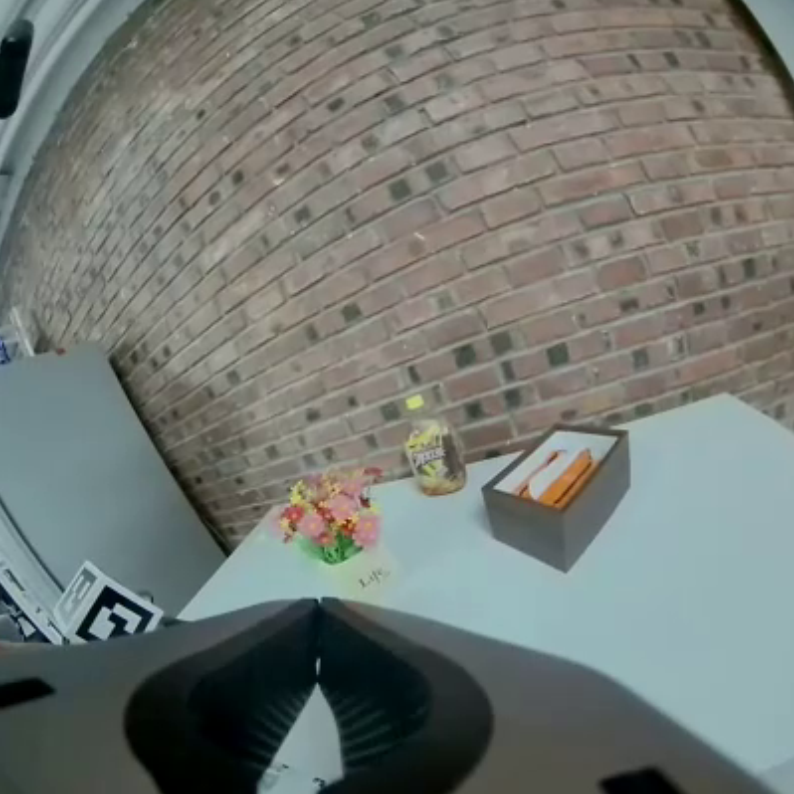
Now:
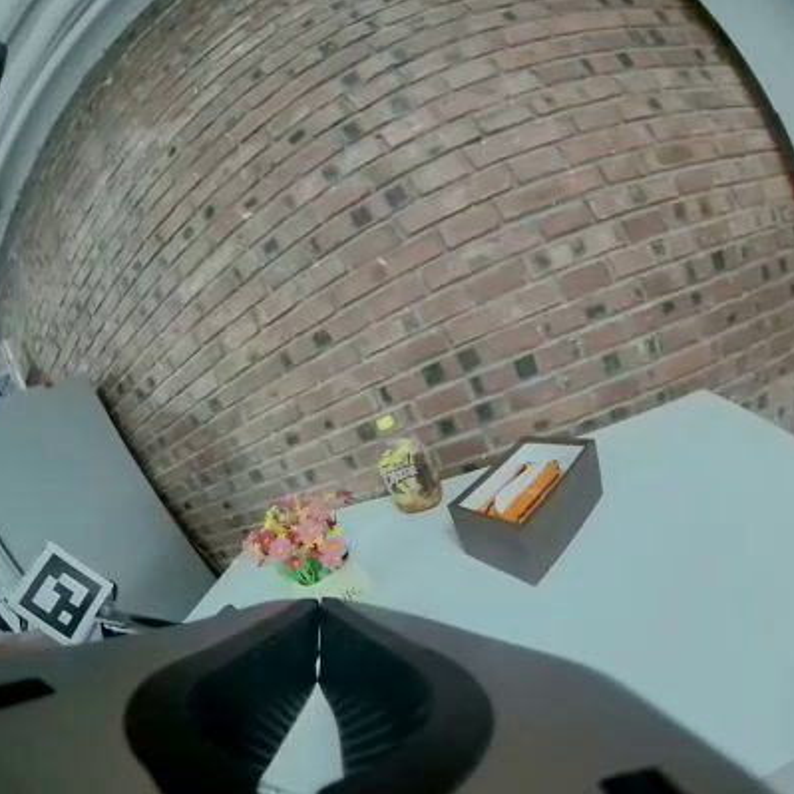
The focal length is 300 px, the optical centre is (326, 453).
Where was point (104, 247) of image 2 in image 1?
[123, 212]
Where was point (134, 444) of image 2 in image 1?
[146, 415]
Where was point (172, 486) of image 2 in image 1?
[183, 459]
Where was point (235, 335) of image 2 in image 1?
[259, 305]
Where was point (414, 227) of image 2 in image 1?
[455, 204]
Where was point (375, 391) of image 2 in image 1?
[403, 369]
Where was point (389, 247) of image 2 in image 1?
[427, 222]
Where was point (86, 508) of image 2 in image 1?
[96, 479]
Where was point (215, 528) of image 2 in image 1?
[226, 503]
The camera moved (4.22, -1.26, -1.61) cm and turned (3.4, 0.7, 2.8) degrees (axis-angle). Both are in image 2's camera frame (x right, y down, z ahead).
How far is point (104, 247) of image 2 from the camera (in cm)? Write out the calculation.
In image 1: (123, 212)
Lens distortion: too large to triangulate
Depth ≈ 71.7 cm
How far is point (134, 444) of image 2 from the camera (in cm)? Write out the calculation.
In image 1: (146, 415)
Lens distortion: too large to triangulate
Depth ≈ 101.8 cm
